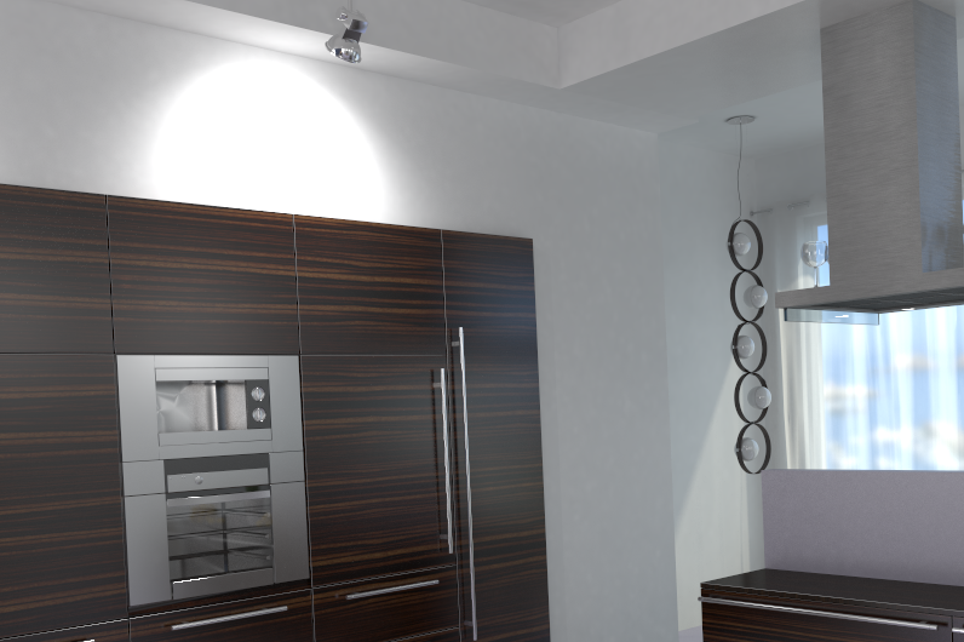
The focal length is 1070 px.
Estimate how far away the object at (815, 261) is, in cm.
487.3
